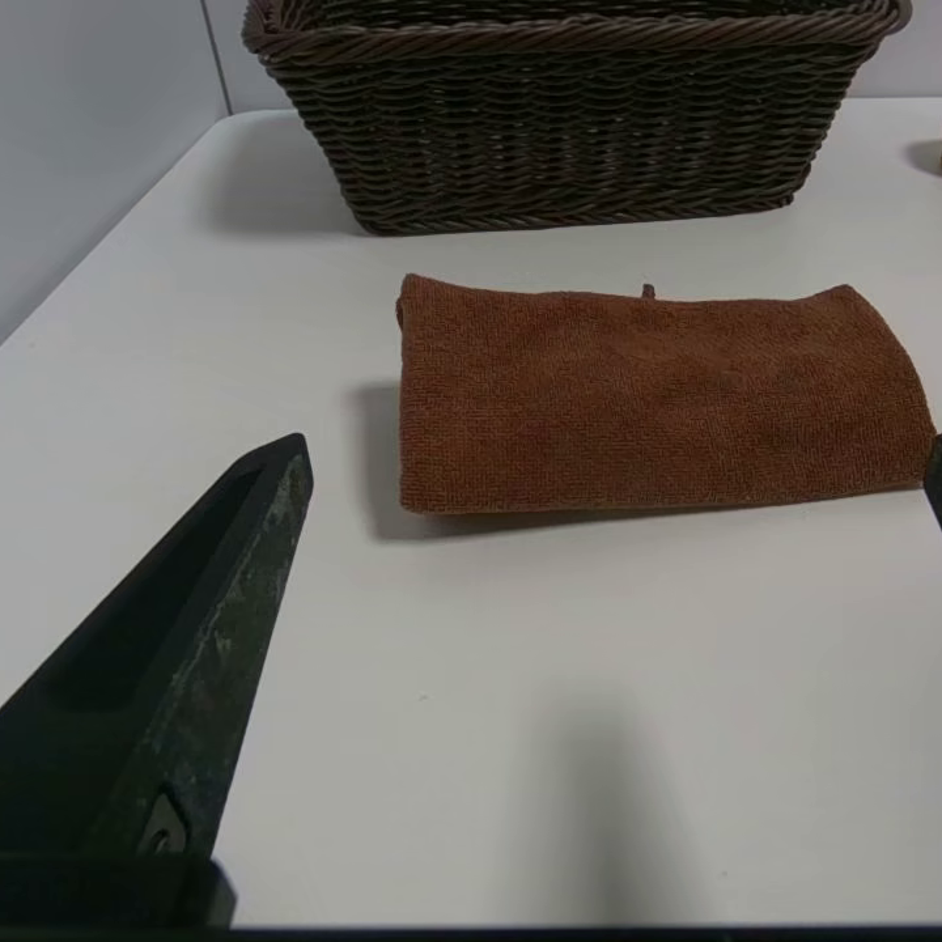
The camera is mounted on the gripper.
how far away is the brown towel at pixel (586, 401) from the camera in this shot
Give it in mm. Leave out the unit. 256
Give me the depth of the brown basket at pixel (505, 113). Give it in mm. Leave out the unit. 377
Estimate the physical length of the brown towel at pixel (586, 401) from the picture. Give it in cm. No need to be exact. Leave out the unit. 16
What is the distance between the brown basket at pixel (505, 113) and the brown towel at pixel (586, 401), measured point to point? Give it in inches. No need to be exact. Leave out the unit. 7
